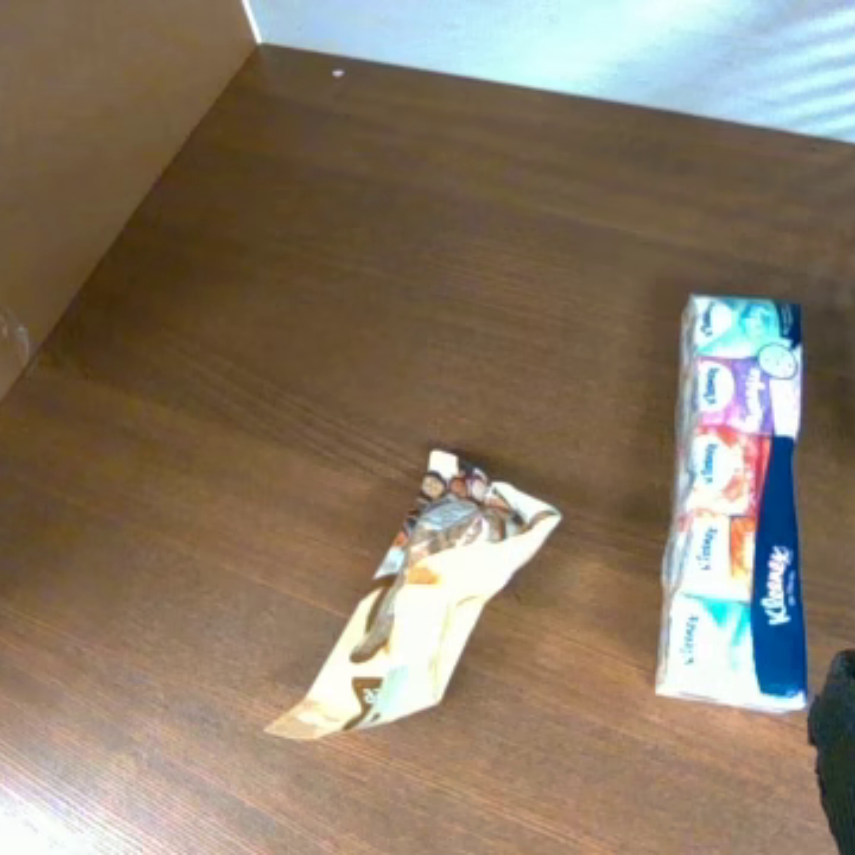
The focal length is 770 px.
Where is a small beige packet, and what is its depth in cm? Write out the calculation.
Pixel: (478, 526)
Endpoints: (351, 728), (497, 484)
Apparent size = √((497 − 351)² + (728 − 484)²) = 284 px
Actual size ≈ 17.5 cm
Distance from the camera = focal length × actual size ÷ apparent size = 770 × 17.5 ÷ 284 = 47.4 cm
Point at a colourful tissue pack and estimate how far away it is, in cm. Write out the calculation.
Pixel: (730, 628)
Endpoints: (674, 499), (793, 507)
Apparent size = √((793 − 674)² + (507 − 499)²) = 119 px
Actual size ≈ 6.7 cm
Distance from the camera = focal length × actual size ÷ apparent size = 770 × 6.7 ÷ 119 = 43.4 cm
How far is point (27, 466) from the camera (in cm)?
61.6
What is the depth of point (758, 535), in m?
0.450
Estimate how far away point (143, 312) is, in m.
0.673
